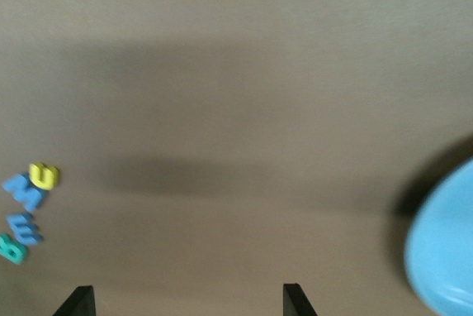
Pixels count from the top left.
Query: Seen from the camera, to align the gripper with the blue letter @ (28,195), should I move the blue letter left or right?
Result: right
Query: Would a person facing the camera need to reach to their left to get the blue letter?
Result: no
